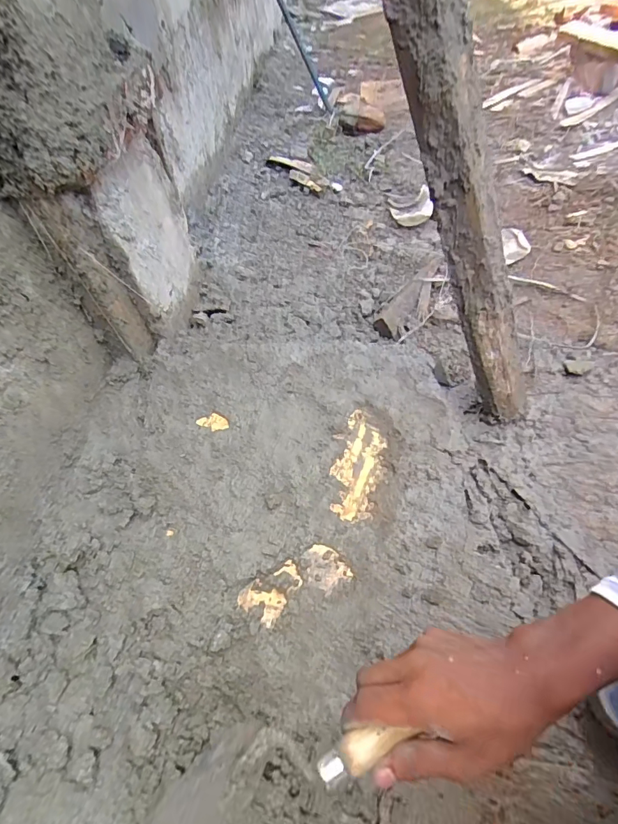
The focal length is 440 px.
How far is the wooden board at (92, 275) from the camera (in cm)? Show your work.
Endpoints: (43, 196), (152, 355)
Physical size ≈ 26.1 cm
Apparent size = sqrt((152 - 43)^2 + (355 - 196)^2) = 193 px
Distance from the camera = focal length * physical size / apparent size = 440 * 26.1 / 193 = 59.5 cm
